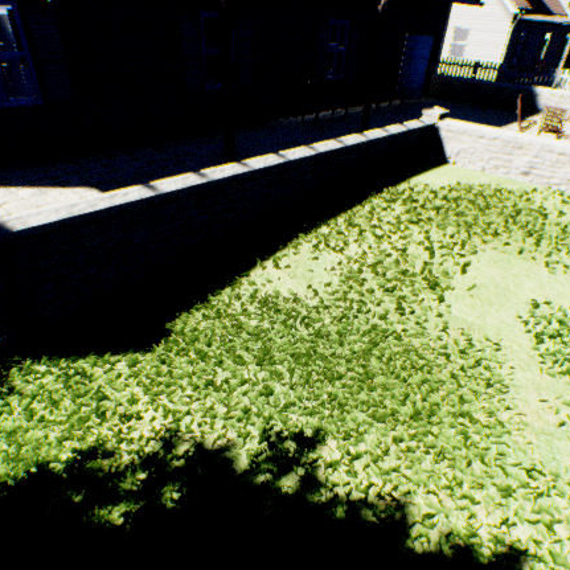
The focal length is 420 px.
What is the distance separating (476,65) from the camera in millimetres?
21633

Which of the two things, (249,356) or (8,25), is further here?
(8,25)

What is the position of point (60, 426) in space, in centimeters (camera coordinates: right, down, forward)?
(-221, 141, 407)

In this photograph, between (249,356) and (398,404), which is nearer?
(398,404)

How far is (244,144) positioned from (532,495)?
9730 mm

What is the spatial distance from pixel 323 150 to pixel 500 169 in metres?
4.81

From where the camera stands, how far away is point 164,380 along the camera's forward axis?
14.8ft

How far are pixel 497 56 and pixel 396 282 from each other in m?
25.1

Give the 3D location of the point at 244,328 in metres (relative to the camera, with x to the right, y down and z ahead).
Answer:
(-0.50, 0.57, 5.22)

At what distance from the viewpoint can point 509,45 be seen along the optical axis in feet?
83.3

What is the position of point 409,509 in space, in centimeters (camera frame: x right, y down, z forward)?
(105, 190, 334)

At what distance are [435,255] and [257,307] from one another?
3021 millimetres

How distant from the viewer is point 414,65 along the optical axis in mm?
18082

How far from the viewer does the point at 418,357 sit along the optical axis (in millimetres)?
4757

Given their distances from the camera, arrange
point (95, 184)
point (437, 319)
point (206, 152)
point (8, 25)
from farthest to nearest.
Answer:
point (8, 25), point (206, 152), point (95, 184), point (437, 319)

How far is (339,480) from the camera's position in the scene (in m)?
3.52

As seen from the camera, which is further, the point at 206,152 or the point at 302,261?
the point at 206,152

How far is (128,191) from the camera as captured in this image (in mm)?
5338

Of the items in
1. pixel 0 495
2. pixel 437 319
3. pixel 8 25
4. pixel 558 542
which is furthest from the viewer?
pixel 8 25

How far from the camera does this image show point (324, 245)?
6792mm

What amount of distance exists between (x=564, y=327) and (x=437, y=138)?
22.8 ft

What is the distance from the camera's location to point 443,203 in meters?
8.35

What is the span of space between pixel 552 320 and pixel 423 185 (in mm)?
4623
